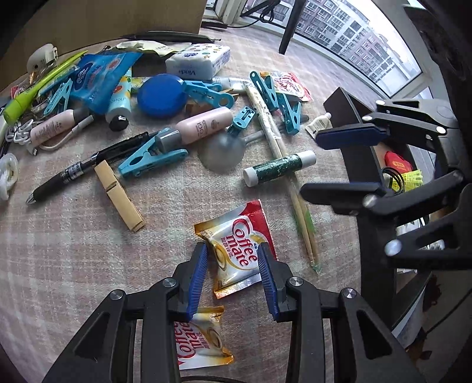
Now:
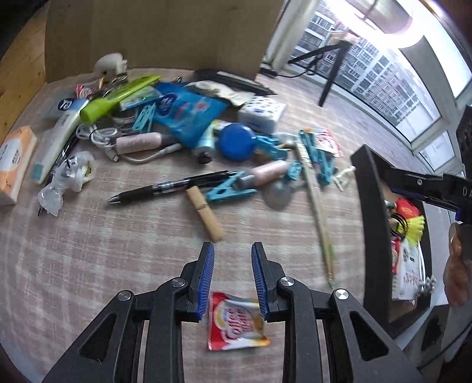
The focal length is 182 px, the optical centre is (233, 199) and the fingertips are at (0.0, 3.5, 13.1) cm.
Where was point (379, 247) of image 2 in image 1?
[374, 211]
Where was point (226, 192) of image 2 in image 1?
[142, 160]
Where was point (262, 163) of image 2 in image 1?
[196, 114]
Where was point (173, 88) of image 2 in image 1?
[93, 57]
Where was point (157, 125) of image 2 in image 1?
[74, 101]
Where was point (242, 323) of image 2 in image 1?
[190, 339]
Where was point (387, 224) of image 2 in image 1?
[382, 180]
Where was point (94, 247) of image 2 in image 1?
[24, 257]
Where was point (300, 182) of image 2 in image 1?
[256, 133]
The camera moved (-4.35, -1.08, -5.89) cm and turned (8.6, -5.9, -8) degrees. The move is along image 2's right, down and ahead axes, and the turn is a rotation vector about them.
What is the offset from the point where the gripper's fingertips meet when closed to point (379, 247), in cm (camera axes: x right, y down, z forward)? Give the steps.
Same point in image 1: (374, 211)
Lens distortion: too large to triangulate
Estimated depth: about 20.1 cm
Right of the camera: about 22.1 cm
Down from the camera: about 7.2 cm
Offset = (right, down, depth) - fingertips = (22.1, 7.2, 20.1) - (0.0, 3.5, 13.1) = (22.1, 3.7, 7.0) cm
If I closed now, would that point be between the fingertips? no
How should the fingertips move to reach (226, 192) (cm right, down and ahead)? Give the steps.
Same point in image 1: (142, 160)
Lens distortion: too large to triangulate
Estimated depth: about 18.9 cm
Right of the camera = (x - centre x) * depth / focal length = (226 - 233) * 18.9 / 182 = -0.7 cm
Down from the camera = (y - centre y) * depth / focal length = (192 - 199) * 18.9 / 182 = -0.7 cm
Offset = (right, down, depth) - fingertips = (-0.7, -0.7, 18.9) - (0.0, 3.5, 13.1) = (-0.7, -4.2, 5.8) cm
If I closed now, would that point be between the fingertips? no
